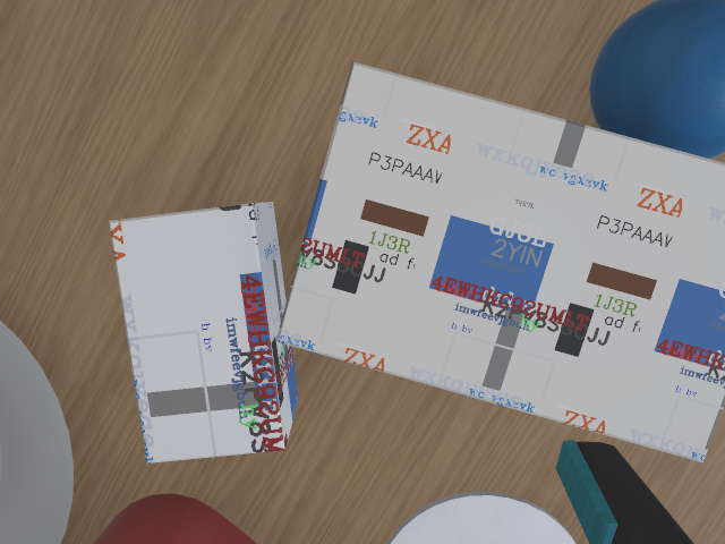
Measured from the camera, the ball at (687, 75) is 8.0 inches away.
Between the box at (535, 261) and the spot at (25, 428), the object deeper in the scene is the spot at (25, 428).
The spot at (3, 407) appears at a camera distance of 10.2 inches.
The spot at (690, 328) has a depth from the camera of 6.6 inches.
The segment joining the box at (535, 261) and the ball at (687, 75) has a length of 3.5 inches.
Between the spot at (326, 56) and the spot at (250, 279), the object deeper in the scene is the spot at (326, 56).
